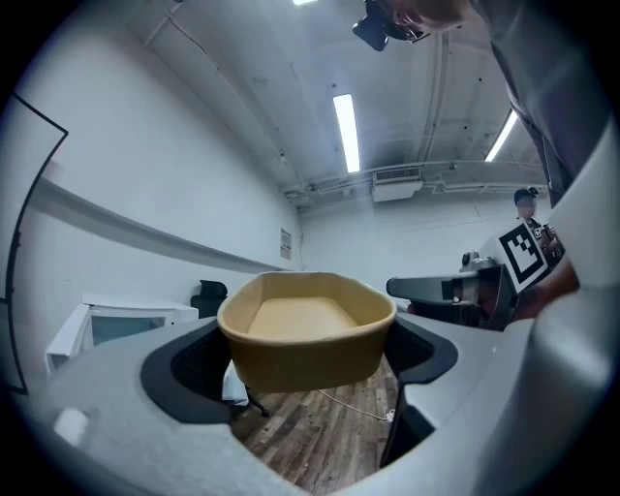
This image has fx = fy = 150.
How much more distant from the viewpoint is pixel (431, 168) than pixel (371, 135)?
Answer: Around 0.44 m
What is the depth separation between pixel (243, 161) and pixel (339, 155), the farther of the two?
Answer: Around 0.36 m
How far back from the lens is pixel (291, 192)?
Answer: Around 2.98 m
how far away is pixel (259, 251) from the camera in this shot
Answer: Around 2.02 m
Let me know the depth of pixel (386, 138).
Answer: Around 1.94 m
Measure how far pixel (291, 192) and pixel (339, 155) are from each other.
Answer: Around 1.24 m
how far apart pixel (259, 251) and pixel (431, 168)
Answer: Around 3.75 m
